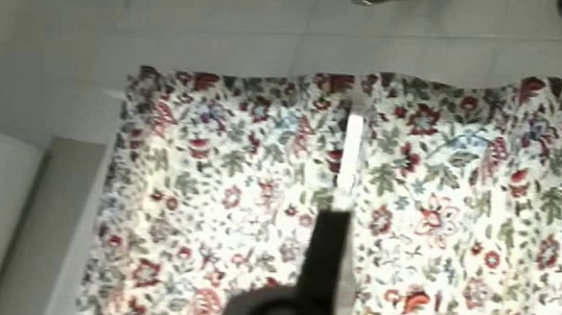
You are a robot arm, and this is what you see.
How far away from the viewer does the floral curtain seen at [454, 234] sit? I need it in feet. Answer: 2.9 feet
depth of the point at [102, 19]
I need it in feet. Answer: 5.2 feet
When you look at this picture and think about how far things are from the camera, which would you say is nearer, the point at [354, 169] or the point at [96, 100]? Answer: the point at [354, 169]
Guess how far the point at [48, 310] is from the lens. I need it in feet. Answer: 4.6 feet
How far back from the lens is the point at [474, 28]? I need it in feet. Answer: 3.3 feet
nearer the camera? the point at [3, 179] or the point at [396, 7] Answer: the point at [396, 7]
